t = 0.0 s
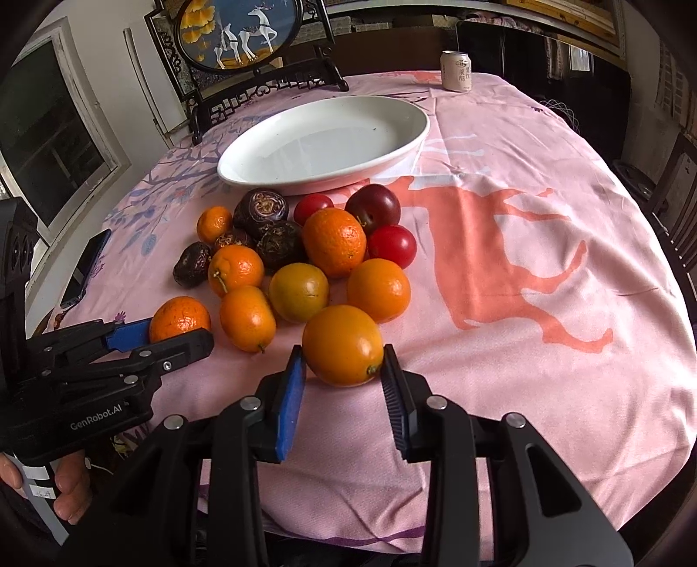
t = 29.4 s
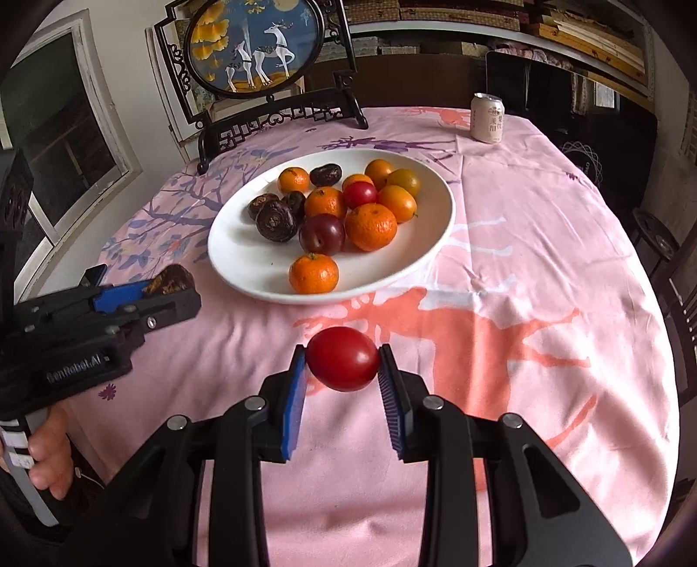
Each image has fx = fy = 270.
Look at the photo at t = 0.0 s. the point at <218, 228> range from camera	21.8 centimeters
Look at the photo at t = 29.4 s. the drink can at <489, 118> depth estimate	35.6 centimeters
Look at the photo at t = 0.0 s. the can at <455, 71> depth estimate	36.8 centimeters
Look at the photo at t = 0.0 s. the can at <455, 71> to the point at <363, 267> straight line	51.1 centimeters
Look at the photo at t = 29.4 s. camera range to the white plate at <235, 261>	24.8 centimeters
